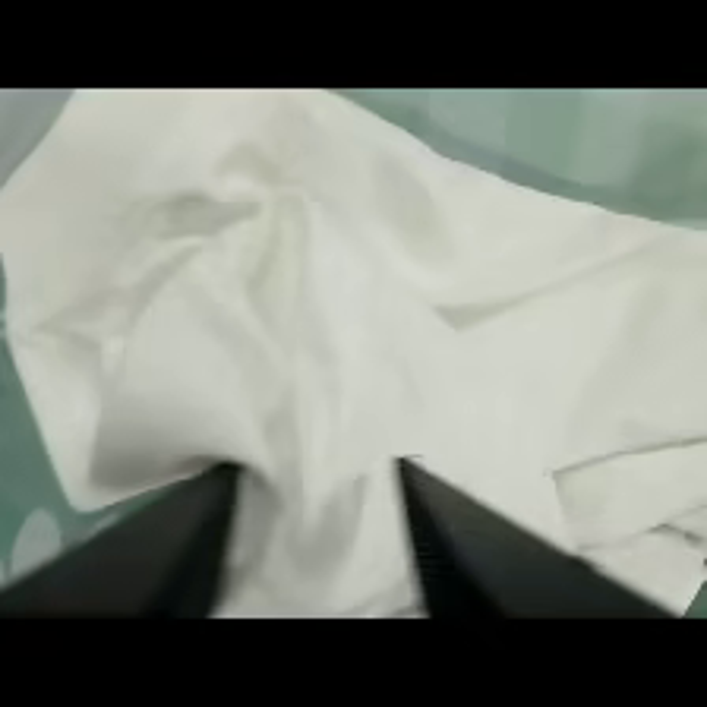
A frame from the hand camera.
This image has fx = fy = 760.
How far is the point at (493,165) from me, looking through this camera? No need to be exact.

about 296 mm

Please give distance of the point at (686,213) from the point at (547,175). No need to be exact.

about 100 mm

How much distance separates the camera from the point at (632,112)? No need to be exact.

about 334 mm

